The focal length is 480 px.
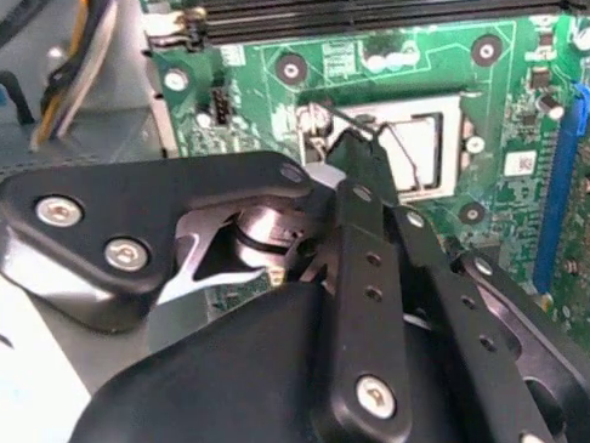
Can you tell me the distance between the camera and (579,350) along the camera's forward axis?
0.334 ft

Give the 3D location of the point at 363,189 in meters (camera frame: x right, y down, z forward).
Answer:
(0.018, -0.008, 0.123)

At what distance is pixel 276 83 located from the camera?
0.605 ft

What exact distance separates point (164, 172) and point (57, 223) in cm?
2.6

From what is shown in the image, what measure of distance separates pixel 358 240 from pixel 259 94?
10.8 cm

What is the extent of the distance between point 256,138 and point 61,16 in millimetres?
85

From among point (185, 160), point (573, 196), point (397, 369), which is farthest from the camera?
point (573, 196)

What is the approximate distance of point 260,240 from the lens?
0.114 m

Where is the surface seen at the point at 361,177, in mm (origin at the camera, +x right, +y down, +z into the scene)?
(18, -12, 133)

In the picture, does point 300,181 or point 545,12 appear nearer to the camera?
point 300,181

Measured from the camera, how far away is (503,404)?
2.83 inches

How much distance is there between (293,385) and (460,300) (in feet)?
0.138

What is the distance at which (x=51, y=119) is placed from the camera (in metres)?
0.176

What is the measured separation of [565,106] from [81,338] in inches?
7.63

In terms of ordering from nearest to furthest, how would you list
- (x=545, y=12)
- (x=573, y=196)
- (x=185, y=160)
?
(x=185, y=160) < (x=545, y=12) < (x=573, y=196)

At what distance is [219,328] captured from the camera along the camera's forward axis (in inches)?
2.90

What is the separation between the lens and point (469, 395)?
0.074 m

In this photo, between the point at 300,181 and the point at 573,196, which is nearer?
the point at 300,181

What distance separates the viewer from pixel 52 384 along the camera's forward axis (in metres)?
0.071

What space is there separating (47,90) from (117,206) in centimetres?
11.2

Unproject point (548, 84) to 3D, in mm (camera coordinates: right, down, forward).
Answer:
(102, -55, 184)

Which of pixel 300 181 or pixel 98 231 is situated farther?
pixel 300 181

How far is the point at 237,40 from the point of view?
0.170 metres
